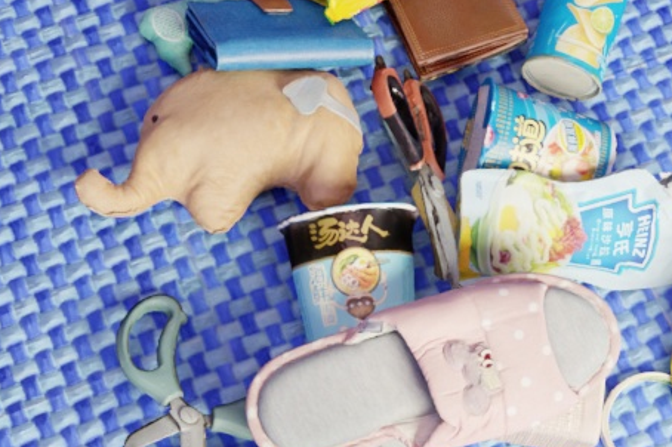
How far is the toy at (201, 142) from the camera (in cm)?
107.7
